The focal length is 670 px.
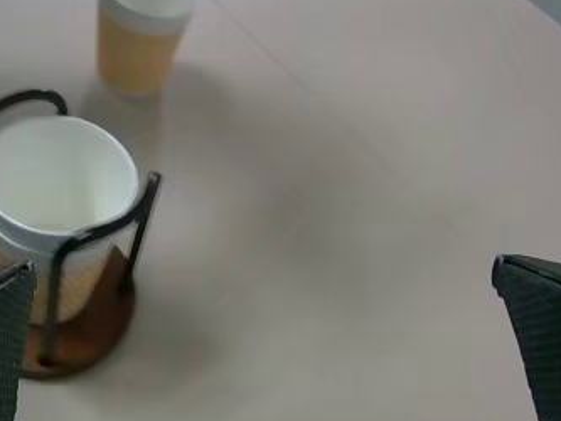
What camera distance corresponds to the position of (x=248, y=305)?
424 mm

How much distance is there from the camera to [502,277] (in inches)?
4.32

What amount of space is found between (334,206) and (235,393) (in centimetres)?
17.7

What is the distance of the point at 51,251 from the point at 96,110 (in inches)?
9.10

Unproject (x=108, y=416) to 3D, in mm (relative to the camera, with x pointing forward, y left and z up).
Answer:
(348, 92, -111)

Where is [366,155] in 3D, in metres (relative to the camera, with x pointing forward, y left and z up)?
(0.556, -0.069, 0.045)

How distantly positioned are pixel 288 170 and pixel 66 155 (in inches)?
9.18

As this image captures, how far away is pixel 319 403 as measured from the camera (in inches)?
15.81

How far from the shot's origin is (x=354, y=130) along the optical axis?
0.57 meters

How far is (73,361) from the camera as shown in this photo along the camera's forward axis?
349 mm

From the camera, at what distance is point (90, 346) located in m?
0.36

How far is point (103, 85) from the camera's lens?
497mm

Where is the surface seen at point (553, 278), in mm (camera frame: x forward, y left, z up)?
(96, -37, -9)

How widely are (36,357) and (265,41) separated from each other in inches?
14.41

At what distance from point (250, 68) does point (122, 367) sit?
0.30 metres

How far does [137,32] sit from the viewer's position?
44.0 cm

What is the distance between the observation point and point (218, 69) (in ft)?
1.82

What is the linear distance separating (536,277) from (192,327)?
31.9cm
